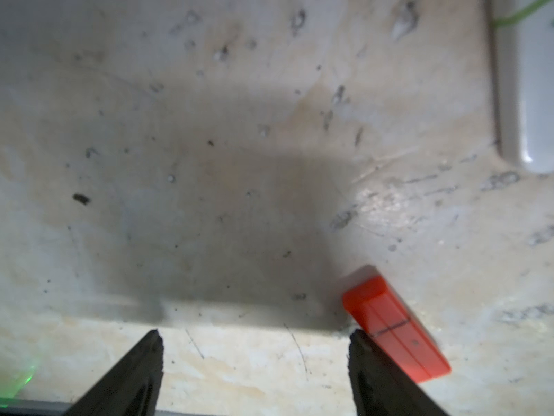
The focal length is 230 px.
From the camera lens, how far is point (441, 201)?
7.5 centimetres

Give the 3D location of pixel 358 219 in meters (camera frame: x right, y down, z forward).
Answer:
(0.027, 0.004, 0.078)

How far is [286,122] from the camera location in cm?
6.6

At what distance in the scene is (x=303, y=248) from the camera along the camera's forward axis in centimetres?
8.3

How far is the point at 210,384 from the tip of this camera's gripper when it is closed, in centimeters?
5.2

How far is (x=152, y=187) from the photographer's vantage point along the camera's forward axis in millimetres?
73

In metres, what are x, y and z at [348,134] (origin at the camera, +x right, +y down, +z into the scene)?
(0.020, -0.019, 0.067)

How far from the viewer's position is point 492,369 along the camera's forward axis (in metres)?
0.110

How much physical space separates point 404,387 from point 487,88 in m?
0.077

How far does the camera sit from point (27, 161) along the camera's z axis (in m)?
0.070

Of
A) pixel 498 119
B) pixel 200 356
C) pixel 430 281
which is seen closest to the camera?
pixel 498 119

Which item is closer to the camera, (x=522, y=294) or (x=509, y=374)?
(x=522, y=294)

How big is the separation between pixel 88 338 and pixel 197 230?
0.276 ft

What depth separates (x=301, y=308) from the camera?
96mm

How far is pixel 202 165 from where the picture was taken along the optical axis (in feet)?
0.232

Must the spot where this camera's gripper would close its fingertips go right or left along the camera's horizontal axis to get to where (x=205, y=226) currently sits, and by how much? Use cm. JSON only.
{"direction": "left", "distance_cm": 1.9}

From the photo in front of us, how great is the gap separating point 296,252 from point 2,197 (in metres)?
0.104

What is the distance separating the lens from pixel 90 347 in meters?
0.109

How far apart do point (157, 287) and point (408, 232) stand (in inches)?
3.76

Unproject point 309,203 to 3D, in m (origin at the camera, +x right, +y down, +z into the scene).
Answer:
(0.010, -0.001, 0.076)

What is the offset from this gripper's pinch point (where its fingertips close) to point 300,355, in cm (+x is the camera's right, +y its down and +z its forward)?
(1.6, 1.3, 1.3)

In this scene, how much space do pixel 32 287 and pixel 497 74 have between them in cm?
17.1

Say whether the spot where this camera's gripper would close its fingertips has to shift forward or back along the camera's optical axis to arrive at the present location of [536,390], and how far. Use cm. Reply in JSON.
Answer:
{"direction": "forward", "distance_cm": 2.0}

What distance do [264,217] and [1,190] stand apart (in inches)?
3.57

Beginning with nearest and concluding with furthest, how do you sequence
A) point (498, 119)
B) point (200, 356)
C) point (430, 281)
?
point (498, 119) → point (430, 281) → point (200, 356)

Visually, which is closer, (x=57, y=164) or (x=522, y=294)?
(x=57, y=164)

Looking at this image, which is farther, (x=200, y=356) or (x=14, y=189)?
(x=200, y=356)
